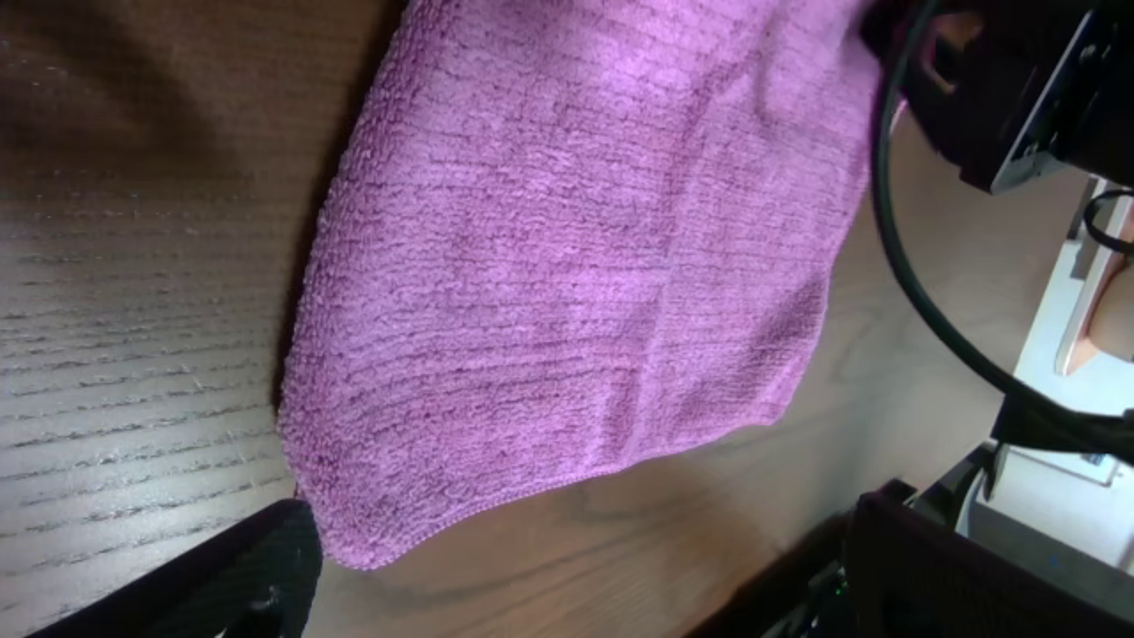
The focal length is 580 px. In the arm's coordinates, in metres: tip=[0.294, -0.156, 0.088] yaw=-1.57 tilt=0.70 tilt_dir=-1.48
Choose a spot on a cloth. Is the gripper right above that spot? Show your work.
Cloth: at (592, 201)
Spot straight below the gripper: (346, 331)
Gap right in the image ≈ 0.092 m
Gap up in the image ≈ 0.027 m
Image right, in the arm's axes = (cos(yaw), sin(yaw)) = (cos(-1.57), sin(-1.57)) = (0.001, -1.000)
Image up, in the arm's axes = (-sin(yaw), cos(yaw)) = (1.000, 0.001)
Move = gap right · image right + gap up · image up = 0.092 · (0.001, -1.000) + 0.027 · (1.000, 0.001) = (0.027, -0.092) m
Target = tip + move = (0.294, -0.156) + (0.027, -0.092) = (0.321, -0.248) m
Distance to move = √(0.027² + (-0.092)²) = 0.096 m
Lined up (within 0.02 m)? 0.096 ≥ 0.02, so no
